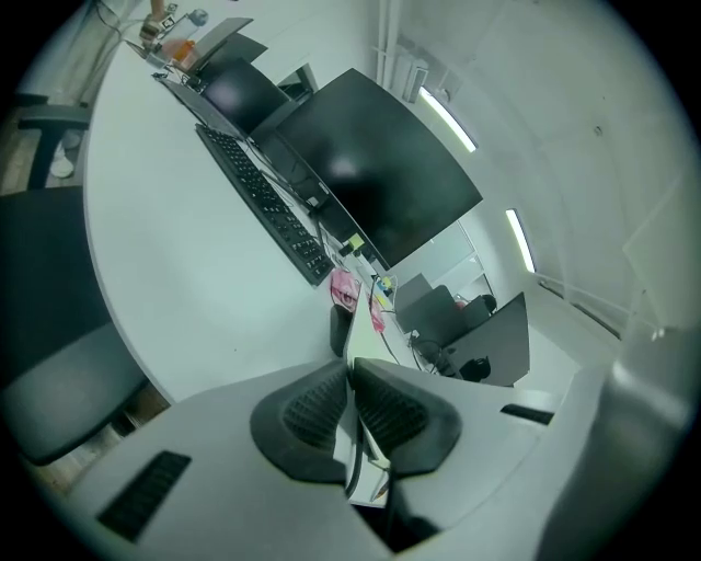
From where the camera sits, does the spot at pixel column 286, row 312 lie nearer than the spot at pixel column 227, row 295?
No.
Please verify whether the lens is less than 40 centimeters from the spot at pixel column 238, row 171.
Yes.
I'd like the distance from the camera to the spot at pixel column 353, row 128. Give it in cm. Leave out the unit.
40.0
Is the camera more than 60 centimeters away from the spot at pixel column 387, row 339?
No.
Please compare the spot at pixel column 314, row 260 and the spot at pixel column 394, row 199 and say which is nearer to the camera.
spot at pixel column 314, row 260
